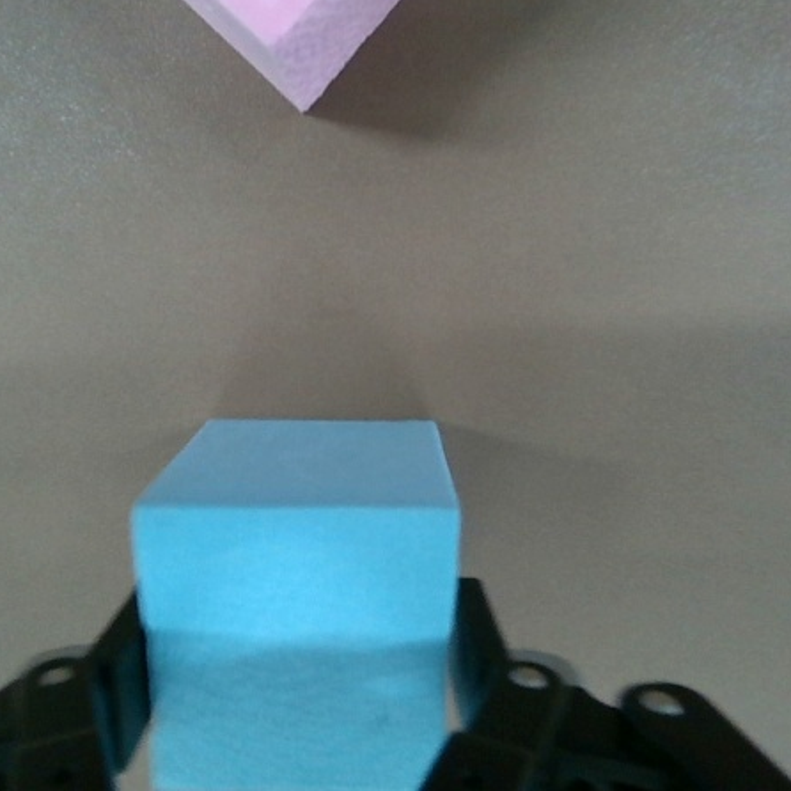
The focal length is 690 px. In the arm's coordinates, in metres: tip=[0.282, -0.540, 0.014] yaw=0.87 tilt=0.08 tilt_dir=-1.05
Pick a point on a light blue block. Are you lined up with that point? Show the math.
Light blue block: at (298, 541)
Spot straight below the gripper: (310, 632)
Offset right in the picture ≈ 0.003 m
Offset up in the picture ≈ 0.040 m
Picture right, in the arm's axes = (cos(yaw), sin(yaw)) = (cos(0.87), sin(0.87)) = (0.645, 0.764)
Picture up, in the arm's axes = (-sin(yaw), cos(yaw)) = (-0.764, 0.645)
Move = offset right × picture right + offset up × picture up = 0.003 × (0.645, 0.764) + 0.040 × (-0.764, 0.645) = (-0.029, 0.028) m
New position = tip + move = (0.282, -0.540) + (-0.029, 0.028) = (0.253, -0.512) m
Length of the move = √((-0.029)² + 0.028²) = 0.040 m
Lined up (within 0.02 m)? 0.040 ≥ 0.02, so no
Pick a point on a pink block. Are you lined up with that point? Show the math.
Pink block: at (295, 2)
Spot straight below the gripper: (310, 632)
Offset right in the picture ≈ 0.004 m
Offset up in the picture ≈ 0.128 m
Picture right, in the arm's axes = (cos(yaw), sin(yaw)) = (cos(0.87), sin(0.87)) = (0.645, 0.764)
Picture up, in the arm's axes = (-sin(yaw), cos(yaw)) = (-0.764, 0.645)
Move = offset right × picture right + offset up × picture up = 0.004 × (0.645, 0.764) + 0.128 × (-0.764, 0.645) = (-0.095, 0.086) m
New position = tip + move = (0.282, -0.540) + (-0.095, 0.086) = (0.187, -0.454) m
Length of the move = √((-0.095)² + 0.086²) = 0.128 m
Lined up (within 0.02 m)? 0.128 ≥ 0.02, so no
